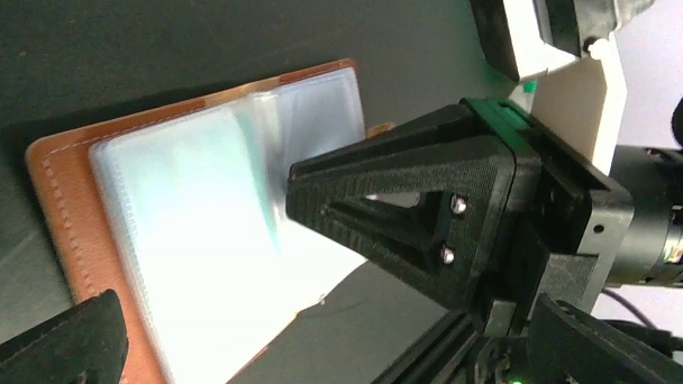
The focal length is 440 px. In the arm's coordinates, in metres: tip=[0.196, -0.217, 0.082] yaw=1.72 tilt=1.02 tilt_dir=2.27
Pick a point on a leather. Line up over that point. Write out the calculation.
Leather: at (57, 160)
Going straight down, the gripper lands at: (153, 278)
Gap right in the picture ≈ -0.026 m
Gap up in the picture ≈ 0.036 m
Picture right, in the arm's axes = (cos(yaw), sin(yaw)) = (cos(1.72), sin(1.72)) = (-0.149, 0.989)
Picture up, in the arm's axes = (-sin(yaw), cos(yaw)) = (-0.989, -0.149)
Move = gap right × picture right + gap up × picture up = -0.026 × (-0.149, 0.989) + 0.036 × (-0.989, -0.149) = (-0.032, -0.031) m
New position = tip + move = (0.196, -0.217) + (-0.032, -0.031) = (0.164, -0.248) m
Length of the move = √((-0.032)² + (-0.031)²) = 0.045 m
Lined up before the move (within 0.02 m)? 0.045 ≥ 0.02, so no
